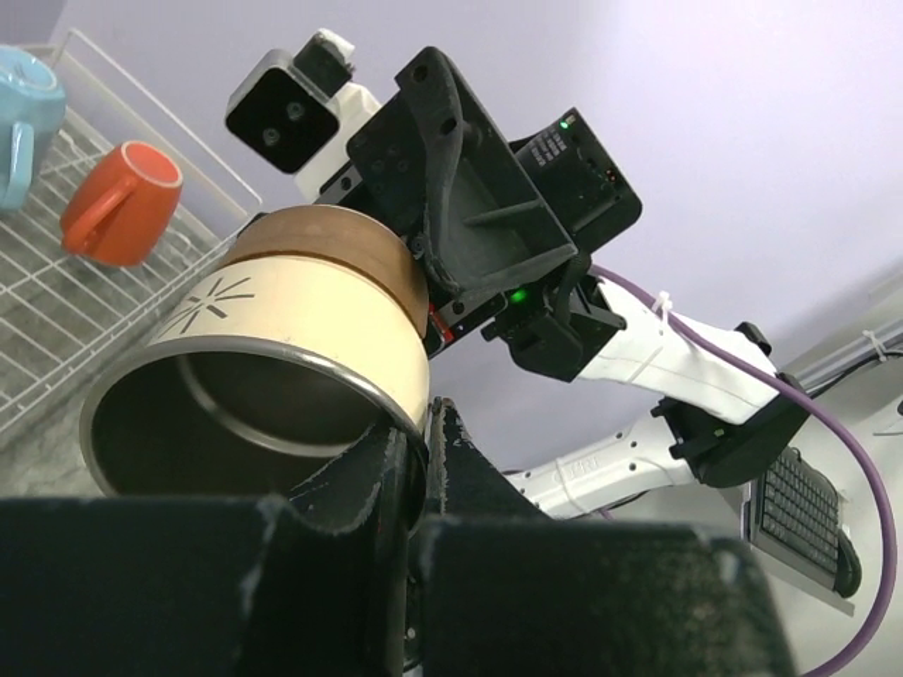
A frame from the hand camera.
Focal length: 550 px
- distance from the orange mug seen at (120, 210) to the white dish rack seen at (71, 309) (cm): 11.3
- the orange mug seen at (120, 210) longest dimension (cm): 12.1
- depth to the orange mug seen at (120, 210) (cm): 50.4
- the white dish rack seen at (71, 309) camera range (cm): 53.0
